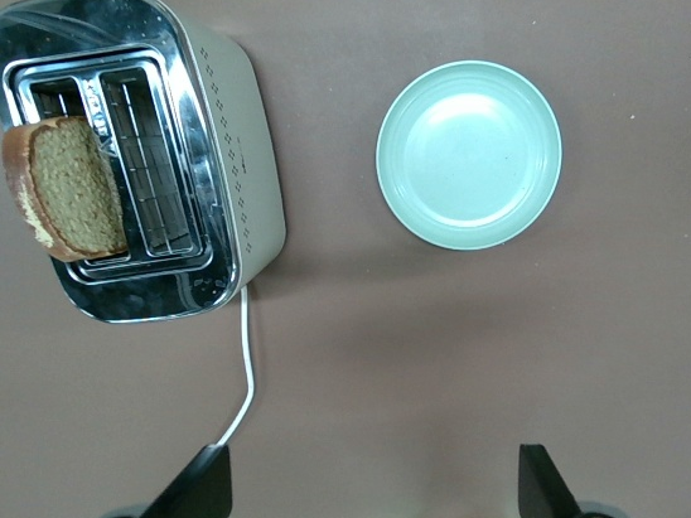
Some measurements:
So is the mint-green plate located at (x=469, y=138) left of the fingers, or right of them?
Right.
So is the toaster located at (x=164, y=87) left of the fingers, or right of them?
Left.
Please tell me if, in the camera image, the end effector must shift up or down to be aimed at the toaster located at (x=164, y=87).
Up.
Determine the axial distance between the fingertips and the toaster located at (x=164, y=87).
20.6 cm.
The mint-green plate located at (x=469, y=138): still ahead of the fingertips after they advance 20 cm in the direction they face?
Yes.
Give the vertical distance between the gripper's pointing direction and the mint-green plate located at (x=469, y=138) in the hand-mounted camera view.
Up: 17.4 cm.
